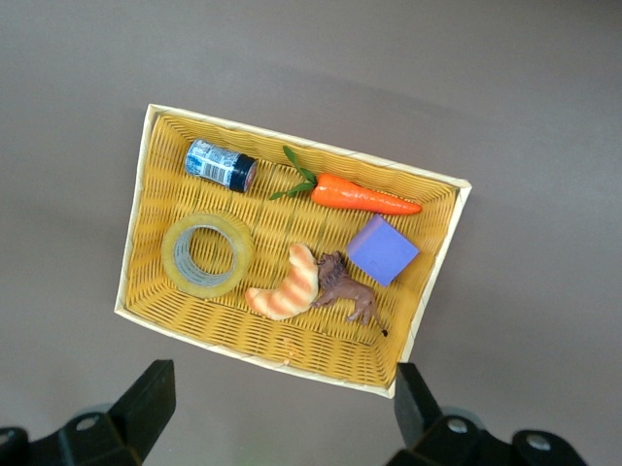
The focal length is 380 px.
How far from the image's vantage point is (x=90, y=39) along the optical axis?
0.497 metres

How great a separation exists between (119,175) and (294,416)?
0.440 meters

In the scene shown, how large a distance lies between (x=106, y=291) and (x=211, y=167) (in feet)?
0.880

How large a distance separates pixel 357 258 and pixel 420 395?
1.108ft

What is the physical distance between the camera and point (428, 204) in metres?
0.482

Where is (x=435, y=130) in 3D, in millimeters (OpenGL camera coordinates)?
(158, 135, -484)

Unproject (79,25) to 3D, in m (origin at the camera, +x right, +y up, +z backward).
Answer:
(-0.311, 0.278, -0.495)

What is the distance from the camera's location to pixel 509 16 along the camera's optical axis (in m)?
0.456

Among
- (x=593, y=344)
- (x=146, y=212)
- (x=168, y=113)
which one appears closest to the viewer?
(x=168, y=113)

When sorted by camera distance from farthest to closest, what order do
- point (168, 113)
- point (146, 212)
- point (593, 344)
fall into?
point (593, 344) → point (146, 212) → point (168, 113)

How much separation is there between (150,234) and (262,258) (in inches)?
6.07

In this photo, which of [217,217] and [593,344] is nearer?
[217,217]

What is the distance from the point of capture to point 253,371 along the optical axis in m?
0.563

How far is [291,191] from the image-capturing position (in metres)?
0.487

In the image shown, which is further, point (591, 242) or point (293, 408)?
point (293, 408)

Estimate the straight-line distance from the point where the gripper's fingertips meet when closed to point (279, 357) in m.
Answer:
0.349

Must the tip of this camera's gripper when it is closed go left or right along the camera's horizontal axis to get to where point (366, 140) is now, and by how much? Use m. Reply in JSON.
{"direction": "right", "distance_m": 0.081}

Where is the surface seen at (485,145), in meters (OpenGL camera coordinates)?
(0.222, 0.116, -0.483)

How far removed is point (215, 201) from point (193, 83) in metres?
0.159

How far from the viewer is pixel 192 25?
48.5 cm

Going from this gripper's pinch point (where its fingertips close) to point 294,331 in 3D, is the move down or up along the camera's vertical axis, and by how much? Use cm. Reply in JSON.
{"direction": "down", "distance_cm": 7.8}

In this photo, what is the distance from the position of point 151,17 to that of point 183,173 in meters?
0.204

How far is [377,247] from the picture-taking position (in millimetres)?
453

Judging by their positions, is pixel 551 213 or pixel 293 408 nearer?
pixel 551 213

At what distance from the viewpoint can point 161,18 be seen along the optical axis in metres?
0.486

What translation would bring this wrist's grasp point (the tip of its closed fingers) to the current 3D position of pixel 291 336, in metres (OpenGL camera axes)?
(-0.021, -0.083, -0.362)

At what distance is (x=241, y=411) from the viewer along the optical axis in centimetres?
57.7
